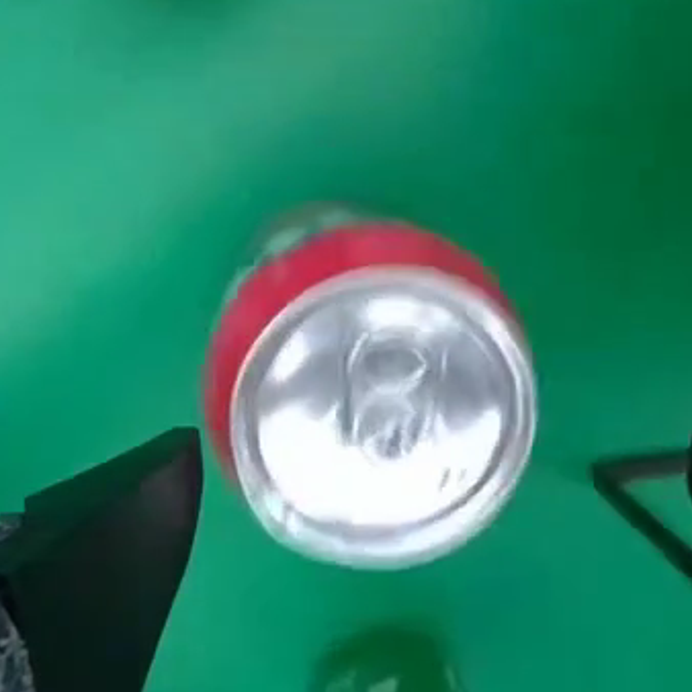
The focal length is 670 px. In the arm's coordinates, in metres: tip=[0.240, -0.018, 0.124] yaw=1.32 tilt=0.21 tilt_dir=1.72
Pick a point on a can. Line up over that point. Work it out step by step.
Can: at (371, 383)
Spot straight below the gripper: (435, 462)
Gap right in the image ≈ -0.011 m
Gap up in the image ≈ 0.015 m
Image right, in the arm's axes = (cos(yaw), sin(yaw)) = (cos(1.32), sin(1.32)) = (0.248, 0.969)
Image up, in the arm's axes = (-sin(yaw), cos(yaw)) = (-0.969, 0.248)
Move = gap right · image right + gap up · image up = -0.011 · (0.248, 0.969) + 0.015 · (-0.969, 0.248) = (-0.017, -0.007) m
Target = tip + move = (0.240, -0.018) + (-0.017, -0.007) = (0.223, -0.025) m
Distance to move = √((-0.017)² + (-0.007)²) = 0.018 m
Already lined up (within 0.02 m)? 0.018 < 0.02, so yes
